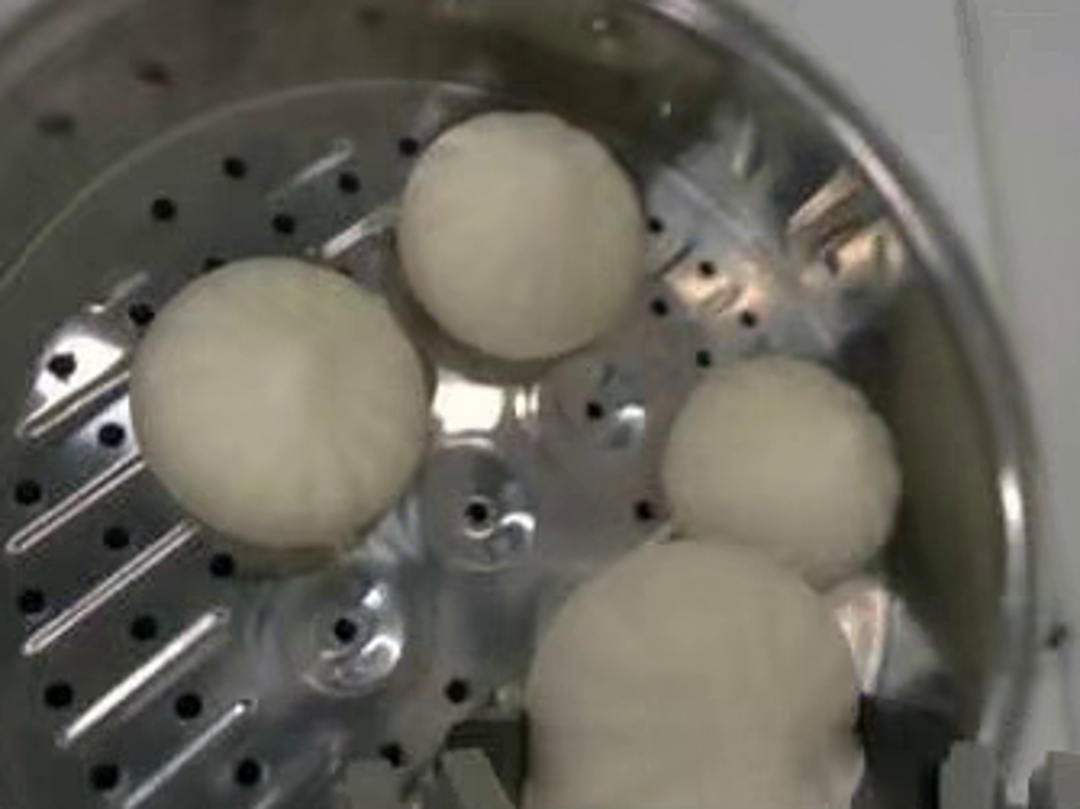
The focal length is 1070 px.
- Along the viewing direction, how far away is the smooth cream-white baozi near (275, 375)? Roughly is fine. Tell me briefly.
- Approximately 253 mm.
- What's the grasp width for the smooth cream-white baozi near (275, 375)? Roughly is fine. Tell me briefly.
- Around 73 mm, I'd say.
